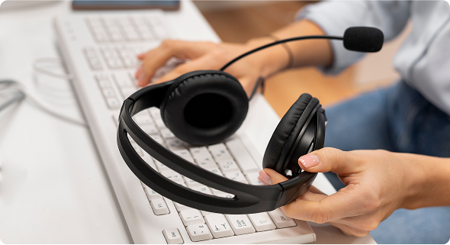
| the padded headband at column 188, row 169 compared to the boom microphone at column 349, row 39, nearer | The padded headband |
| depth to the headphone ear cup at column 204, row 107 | 466 mm |
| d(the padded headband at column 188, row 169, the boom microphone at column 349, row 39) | 234 mm |
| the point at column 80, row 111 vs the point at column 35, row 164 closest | The point at column 35, row 164 |
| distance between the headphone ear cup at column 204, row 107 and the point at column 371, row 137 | 320 mm |
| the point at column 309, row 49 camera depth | 667 mm |
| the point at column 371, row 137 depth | 694 mm |
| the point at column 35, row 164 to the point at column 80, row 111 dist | 91 mm |
